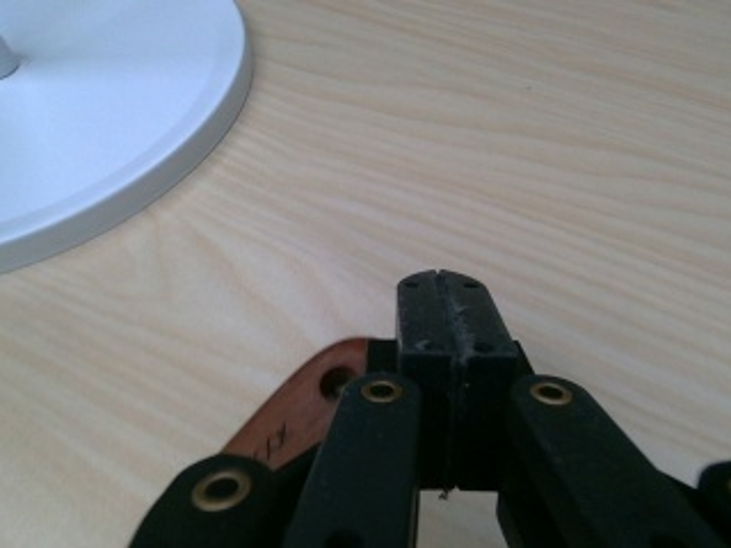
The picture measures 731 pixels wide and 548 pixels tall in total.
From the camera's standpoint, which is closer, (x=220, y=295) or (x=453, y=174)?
(x=220, y=295)

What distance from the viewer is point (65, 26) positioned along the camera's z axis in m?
0.229

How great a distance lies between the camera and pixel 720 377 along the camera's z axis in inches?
5.15

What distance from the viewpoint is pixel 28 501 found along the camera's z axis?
125 millimetres

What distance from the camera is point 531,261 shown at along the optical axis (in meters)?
0.156

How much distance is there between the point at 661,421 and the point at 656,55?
167 millimetres

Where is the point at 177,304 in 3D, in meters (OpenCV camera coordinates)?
(-0.058, 0.009, 0.155)

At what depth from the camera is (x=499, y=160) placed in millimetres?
180

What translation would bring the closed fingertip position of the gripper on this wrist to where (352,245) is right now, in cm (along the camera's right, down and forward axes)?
(-1.8, -1.8, 5.1)

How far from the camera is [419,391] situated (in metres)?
0.071

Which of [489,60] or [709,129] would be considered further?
[489,60]

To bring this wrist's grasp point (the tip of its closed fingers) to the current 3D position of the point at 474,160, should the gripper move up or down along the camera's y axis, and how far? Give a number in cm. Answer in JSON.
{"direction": "up", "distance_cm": 5.0}

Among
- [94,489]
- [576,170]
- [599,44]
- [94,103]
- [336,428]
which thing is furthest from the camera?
[599,44]

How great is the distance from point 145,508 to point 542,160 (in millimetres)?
165

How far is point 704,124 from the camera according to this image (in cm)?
18.6

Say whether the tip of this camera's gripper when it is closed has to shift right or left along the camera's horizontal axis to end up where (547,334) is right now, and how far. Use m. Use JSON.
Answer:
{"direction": "right", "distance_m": 0.039}

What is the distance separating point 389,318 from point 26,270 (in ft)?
0.393

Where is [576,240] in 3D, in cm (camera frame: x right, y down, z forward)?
(6.9, -1.1, 15.9)

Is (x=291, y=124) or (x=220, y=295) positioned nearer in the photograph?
(x=220, y=295)

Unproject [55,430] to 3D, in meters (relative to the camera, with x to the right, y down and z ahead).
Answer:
(-0.082, 0.042, 0.135)

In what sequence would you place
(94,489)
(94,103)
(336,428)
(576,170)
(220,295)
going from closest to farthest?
(336,428), (94,489), (220,295), (576,170), (94,103)

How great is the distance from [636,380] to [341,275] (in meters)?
0.090

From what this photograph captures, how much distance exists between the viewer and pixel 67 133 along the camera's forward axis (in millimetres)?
188

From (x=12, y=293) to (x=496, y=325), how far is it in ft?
0.507

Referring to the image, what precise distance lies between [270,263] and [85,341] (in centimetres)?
5.8

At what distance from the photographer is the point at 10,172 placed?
6.99 inches

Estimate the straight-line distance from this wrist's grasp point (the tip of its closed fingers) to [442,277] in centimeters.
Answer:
1.3
